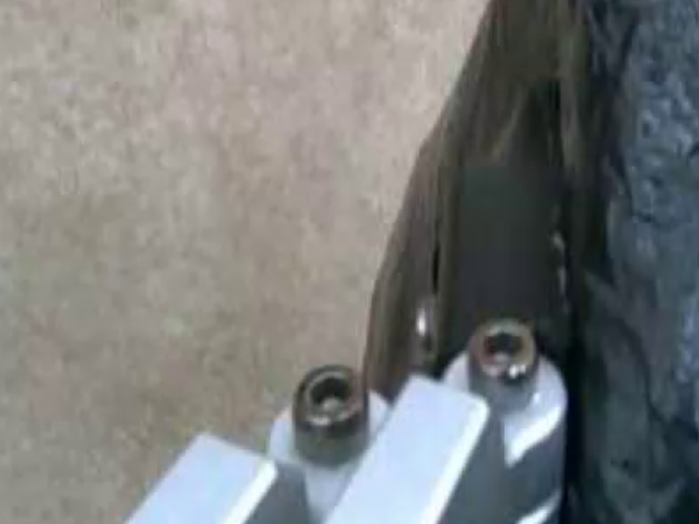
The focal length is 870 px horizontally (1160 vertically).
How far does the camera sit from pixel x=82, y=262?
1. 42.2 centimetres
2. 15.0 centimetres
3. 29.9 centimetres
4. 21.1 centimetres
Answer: 1
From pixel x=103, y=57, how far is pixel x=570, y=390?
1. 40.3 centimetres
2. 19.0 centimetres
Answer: 1
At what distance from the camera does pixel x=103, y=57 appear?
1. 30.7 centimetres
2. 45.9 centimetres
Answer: 2
